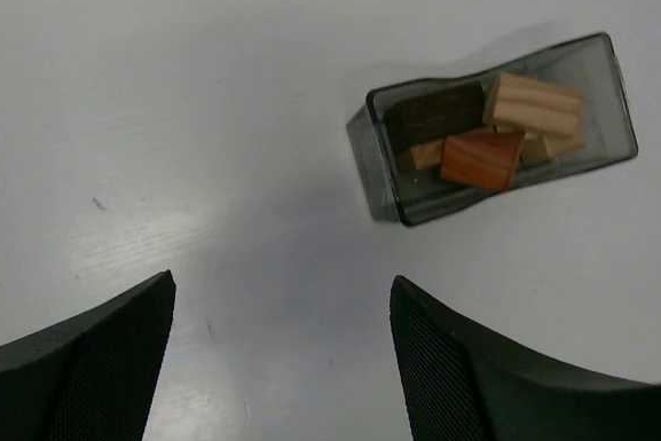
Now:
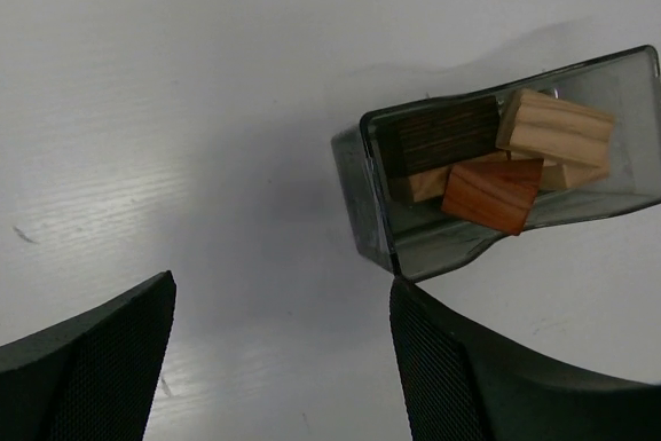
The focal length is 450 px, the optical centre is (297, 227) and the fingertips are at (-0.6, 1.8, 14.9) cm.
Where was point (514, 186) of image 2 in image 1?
[498, 149]
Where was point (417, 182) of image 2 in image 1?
[418, 152]
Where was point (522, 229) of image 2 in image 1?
[509, 187]
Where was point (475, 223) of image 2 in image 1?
[469, 186]
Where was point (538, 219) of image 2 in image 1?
[524, 181]
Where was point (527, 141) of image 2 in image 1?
[508, 114]
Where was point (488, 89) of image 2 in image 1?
[473, 75]
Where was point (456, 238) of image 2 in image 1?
[455, 202]
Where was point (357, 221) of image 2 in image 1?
[370, 188]
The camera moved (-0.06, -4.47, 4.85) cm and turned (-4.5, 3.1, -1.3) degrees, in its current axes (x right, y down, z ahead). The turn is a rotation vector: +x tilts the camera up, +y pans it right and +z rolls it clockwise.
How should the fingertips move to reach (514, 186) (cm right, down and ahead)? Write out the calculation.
Same point in image 1: (498, 149)
Lens distortion: small
With the camera's turn undone = (498, 149) rotated by (4.5, -3.1, 1.3) degrees = (475, 119)
Disparity in y = 119 - 186 = -67 px
Pixels from centre = 119 - 227 = -108 px
Depth = (focal length · move down - pixels from centre · move ahead) / disparity = (450 · (-4.47) - (-108) · 4.85) / (-67) = (-2011.5 - (-523.8)) / (-67) = -1487.7 / (-67) = 22.2 cm
Right of the camera = (x - centre x) · depth / focal length = (514 - 297) · 22.2 / 450 = 10.7 cm
Down from the camera = (y - centre y) · depth / focal length = (186 - 227) · 22.2 / 450 = -2.0 cm
From the fingertips = (right, down, depth) - fingertips = (10.7, -2.0, 22.2) - (-0.6, 1.8, 14.9) = (11.3, -3.8, 7.3) cm
Between the fingers? no
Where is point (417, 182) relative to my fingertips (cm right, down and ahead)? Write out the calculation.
Same point in image 1: (418, 152)
Lens distortion: small
With the camera's turn undone = (418, 152) rotated by (4.5, -3.1, 1.3) degrees = (396, 119)
Disparity in y = 119 - 182 = -63 px
Pixels from centre = 119 - 227 = -108 px
Depth = (focal length · move down - pixels from centre · move ahead) / disparity = (450 · (-4.47) - (-108) · 4.85) / (-63) = (-2011.5 - (-523.8)) / (-63) = -1487.7 / (-63) = 23.6 cm
Right of the camera = (x - centre x) · depth / focal length = (417 - 297) · 23.6 / 450 = 6.3 cm
Down from the camera = (y - centre y) · depth / focal length = (182 - 227) · 23.6 / 450 = -2.4 cm
From the fingertips = (right, down, depth) - fingertips = (6.3, -2.4, 23.6) - (-0.6, 1.8, 14.9) = (6.9, -4.2, 8.7) cm
Between the fingers? no
